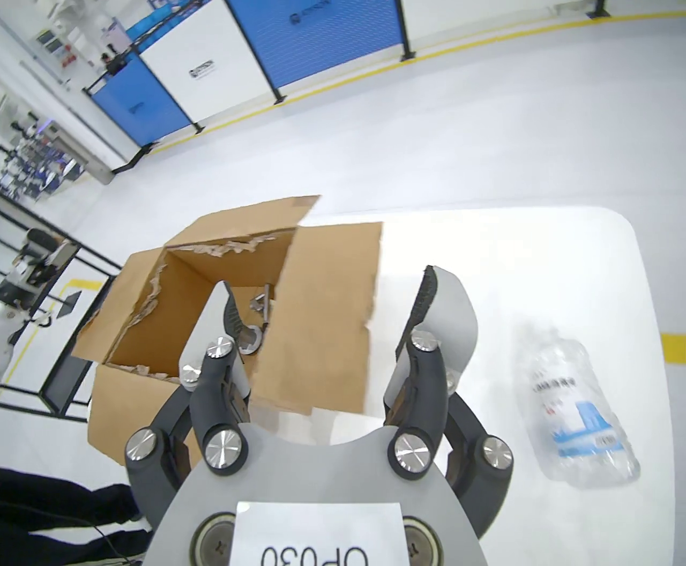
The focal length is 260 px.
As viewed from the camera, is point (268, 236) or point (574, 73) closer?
point (268, 236)

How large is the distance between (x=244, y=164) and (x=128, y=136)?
283.6 centimetres

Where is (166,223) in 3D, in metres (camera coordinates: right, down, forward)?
(-1.477, -0.463, 2.334)

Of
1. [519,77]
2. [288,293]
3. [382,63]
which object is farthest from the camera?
[382,63]

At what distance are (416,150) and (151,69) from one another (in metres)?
3.297

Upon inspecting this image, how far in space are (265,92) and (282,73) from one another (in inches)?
12.79

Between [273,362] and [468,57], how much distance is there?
2.647 meters

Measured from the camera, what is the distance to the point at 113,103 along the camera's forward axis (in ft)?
10.878

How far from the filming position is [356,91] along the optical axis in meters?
2.259

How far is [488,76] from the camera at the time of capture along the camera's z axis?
1.650 m

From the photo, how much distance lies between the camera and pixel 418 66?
2.072 metres

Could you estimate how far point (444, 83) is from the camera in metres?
1.802

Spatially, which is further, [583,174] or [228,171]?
[228,171]

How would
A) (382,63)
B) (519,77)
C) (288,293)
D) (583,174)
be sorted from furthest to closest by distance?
(382,63) > (519,77) > (583,174) > (288,293)

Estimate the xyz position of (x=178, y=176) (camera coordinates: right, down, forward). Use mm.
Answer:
(-1668, -1087, 2830)

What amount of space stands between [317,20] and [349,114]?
96.8 centimetres

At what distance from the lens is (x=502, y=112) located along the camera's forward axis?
143.7cm

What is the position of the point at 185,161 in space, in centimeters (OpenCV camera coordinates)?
(-167.2, -132.2, 298.0)

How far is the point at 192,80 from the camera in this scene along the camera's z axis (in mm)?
2865

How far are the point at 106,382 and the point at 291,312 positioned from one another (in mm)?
334

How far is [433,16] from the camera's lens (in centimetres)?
189.9

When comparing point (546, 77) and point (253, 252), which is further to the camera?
point (546, 77)

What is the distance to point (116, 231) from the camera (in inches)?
105.16
